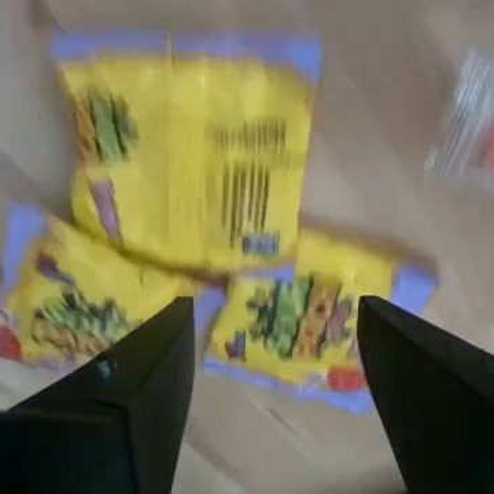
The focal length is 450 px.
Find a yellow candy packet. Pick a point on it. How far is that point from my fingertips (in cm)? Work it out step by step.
Where the fingertips would meet: pixel (289, 321), depth ≈ 10.9 cm
Yellow candy packet: pixel (191, 103), depth ≈ 13.3 cm
Ahead = object depth - fingertip depth = 13.3 - 10.9 = 2.4 cm
Right of the fingertips ≈ -2.7 cm
Down from the fingertips ≈ -6.1 cm
Distance = sqrt(ahead^2 + right^2 + down^2) = sqrt(2.4^2 + (-2.7)^2 + (-6.1)^2) = 7.1 cm
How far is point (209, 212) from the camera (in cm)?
14.8
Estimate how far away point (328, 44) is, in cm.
13.2
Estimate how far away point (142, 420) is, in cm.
6.3
